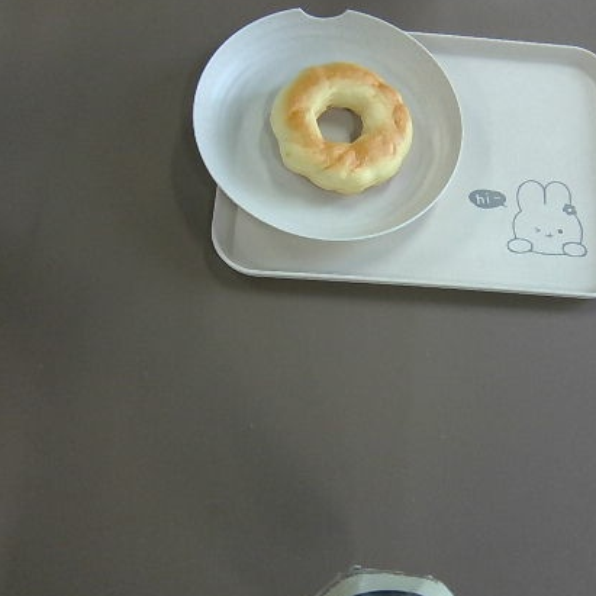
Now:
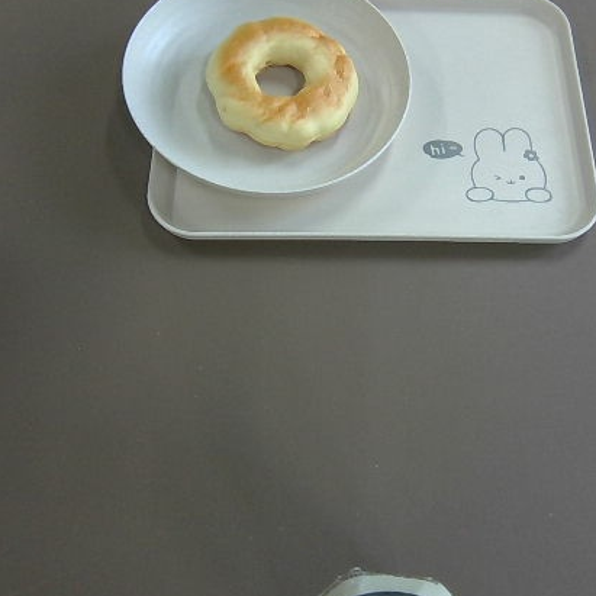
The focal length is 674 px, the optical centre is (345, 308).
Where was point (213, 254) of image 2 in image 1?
[270, 290]
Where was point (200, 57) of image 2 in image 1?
[263, 94]
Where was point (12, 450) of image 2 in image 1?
[84, 467]
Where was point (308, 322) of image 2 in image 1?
[356, 361]
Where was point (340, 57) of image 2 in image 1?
[397, 106]
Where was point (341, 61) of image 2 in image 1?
[398, 111]
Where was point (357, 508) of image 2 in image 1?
[395, 538]
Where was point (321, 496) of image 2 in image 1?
[363, 526]
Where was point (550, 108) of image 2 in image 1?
[590, 163]
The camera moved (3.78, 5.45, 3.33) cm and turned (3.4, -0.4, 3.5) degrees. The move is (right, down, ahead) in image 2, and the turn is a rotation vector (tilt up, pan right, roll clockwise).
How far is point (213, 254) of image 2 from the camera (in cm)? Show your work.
Same point in image 1: (270, 290)
Lens distortion: small
With the camera's turn undone = (270, 290) rotated by (-3.4, 0.4, -3.5) degrees = (275, 334)
Parallax in y = 334 - 254 = 80 px
Pixels from centre = 334 - 308 = 26 px
Depth = (focal length * move down - pixels from centre * move ahead) / parallax = (674 * 5.45 - 26 * 3.33) / 80 = (3673.3 - 86.58) / 80 = 3586.72 / 80 = 44.8 cm
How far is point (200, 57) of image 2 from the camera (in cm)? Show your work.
Same point in image 1: (263, 94)
Lens distortion: small
With the camera's turn undone = (263, 94) rotated by (-3.4, 0.4, -3.5) degrees = (258, 143)
Parallax in y = 143 - 57 = 86 px
Pixels from centre = 143 - 308 = -165 px
Depth = (focal length * move down - pixels from centre * move ahead) / parallax = (674 * 5.45 - (-165) * 3.33) / 86 = (3673.3 - (-549.45)) / 86 = 4222.75 / 86 = 49.1 cm
